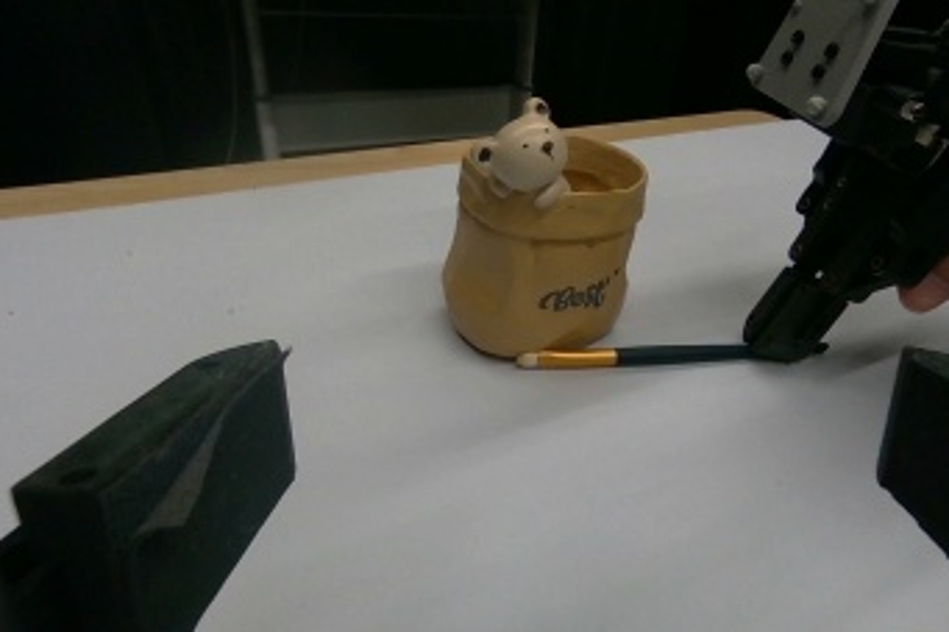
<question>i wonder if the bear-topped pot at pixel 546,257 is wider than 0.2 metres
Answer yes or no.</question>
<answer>no</answer>
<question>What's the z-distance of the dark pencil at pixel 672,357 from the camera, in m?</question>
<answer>0.272 metres</answer>
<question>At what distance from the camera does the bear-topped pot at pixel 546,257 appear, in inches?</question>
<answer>9.2 inches</answer>
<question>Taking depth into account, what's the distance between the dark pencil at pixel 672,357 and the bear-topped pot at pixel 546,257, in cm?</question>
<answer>8.0 centimetres</answer>
